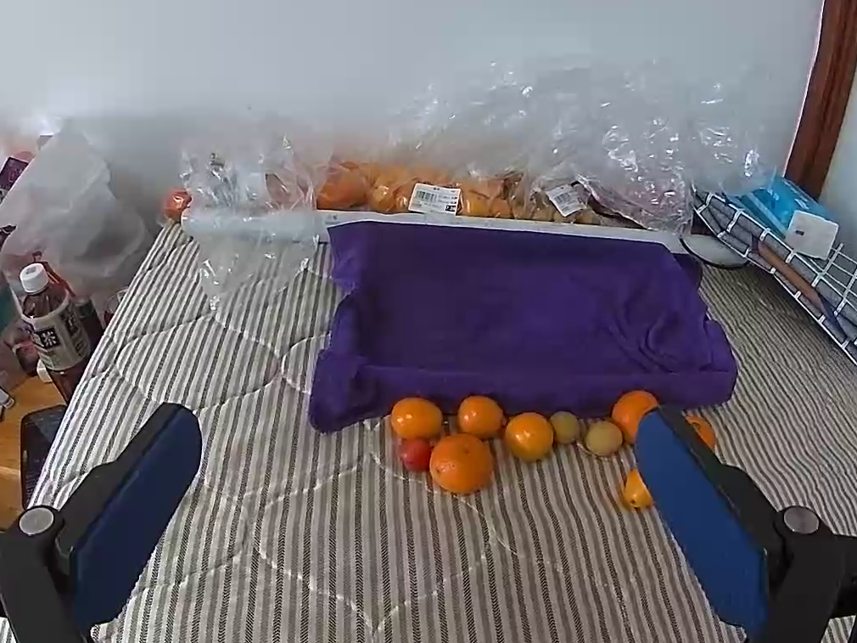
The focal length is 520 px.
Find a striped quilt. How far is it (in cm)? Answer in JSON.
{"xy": [342, 586], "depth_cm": 26.2}
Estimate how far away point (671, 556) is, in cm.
27.8
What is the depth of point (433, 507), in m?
0.315
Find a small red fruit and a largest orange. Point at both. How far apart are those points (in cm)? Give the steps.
Small red fruit: pixel (416, 453), depth ≈ 33.7 cm
Largest orange: pixel (462, 464), depth ≈ 31.6 cm
Offset in the image plane ≈ 3.0 cm
Depth offset = 33.7 - 31.6 = 2.1 cm
Straight-line distance = sqrt(offset in the image plane^2 + depth offset^2) = sqrt(3.0^2 + 2.1^2) = 3.7 cm
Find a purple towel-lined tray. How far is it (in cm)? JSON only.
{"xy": [512, 307], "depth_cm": 48.2}
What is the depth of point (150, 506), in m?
0.080
